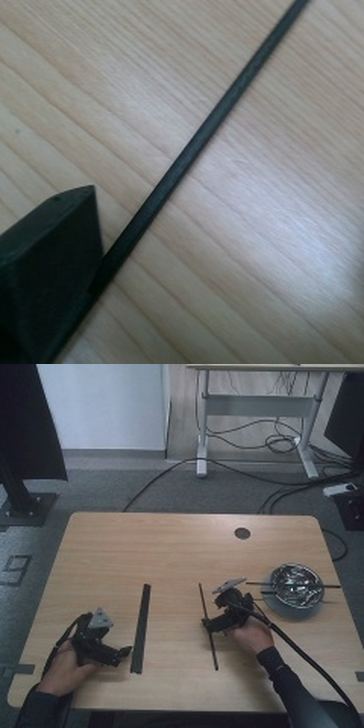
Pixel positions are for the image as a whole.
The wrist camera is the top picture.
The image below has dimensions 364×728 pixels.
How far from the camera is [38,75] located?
12.3 cm

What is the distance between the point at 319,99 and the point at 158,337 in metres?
0.091

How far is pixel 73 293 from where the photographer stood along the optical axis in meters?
0.078

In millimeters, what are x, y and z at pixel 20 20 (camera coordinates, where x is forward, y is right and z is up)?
(132, -60, 61)

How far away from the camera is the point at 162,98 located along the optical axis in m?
0.115

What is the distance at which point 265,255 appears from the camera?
9.5 cm

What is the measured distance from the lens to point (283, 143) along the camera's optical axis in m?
0.105

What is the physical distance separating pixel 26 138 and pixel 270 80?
0.278ft

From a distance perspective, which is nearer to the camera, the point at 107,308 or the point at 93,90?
the point at 107,308

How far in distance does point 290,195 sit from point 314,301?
3.2 centimetres

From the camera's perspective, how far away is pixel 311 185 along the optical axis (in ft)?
0.326

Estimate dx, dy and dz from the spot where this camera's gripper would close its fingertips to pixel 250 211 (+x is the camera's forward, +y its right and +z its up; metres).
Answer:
(-0.011, -0.001, -0.001)

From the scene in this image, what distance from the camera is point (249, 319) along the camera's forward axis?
9.0 centimetres

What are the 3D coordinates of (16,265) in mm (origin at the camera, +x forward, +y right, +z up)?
(60, -28, -14)

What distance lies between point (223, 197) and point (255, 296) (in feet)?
0.100

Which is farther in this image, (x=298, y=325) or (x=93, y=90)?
(x=93, y=90)

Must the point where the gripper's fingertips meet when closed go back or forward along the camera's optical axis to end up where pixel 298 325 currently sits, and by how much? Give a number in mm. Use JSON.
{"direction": "back", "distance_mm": 23}

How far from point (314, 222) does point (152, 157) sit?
0.180 ft

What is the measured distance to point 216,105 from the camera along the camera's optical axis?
0.111 m

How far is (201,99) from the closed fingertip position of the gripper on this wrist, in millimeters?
40

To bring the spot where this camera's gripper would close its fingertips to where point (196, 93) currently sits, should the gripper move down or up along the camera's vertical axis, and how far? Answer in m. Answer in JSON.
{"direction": "up", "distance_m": 0.039}

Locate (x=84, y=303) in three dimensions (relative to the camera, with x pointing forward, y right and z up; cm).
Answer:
(9.7, -2.7, -3.5)

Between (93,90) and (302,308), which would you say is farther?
(93,90)

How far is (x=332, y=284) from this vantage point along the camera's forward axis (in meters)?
0.090
